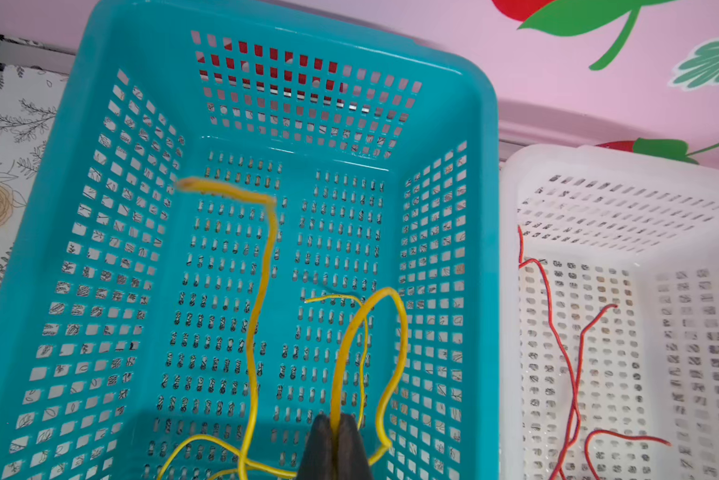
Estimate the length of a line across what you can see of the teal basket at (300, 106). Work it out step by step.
True span ≈ 26.4 cm
Edges: (12, 251), (497, 251)
Span in pixels = 497 - 12 = 485 px
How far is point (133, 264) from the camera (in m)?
0.226
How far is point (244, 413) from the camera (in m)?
0.251
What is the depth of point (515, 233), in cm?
20.0
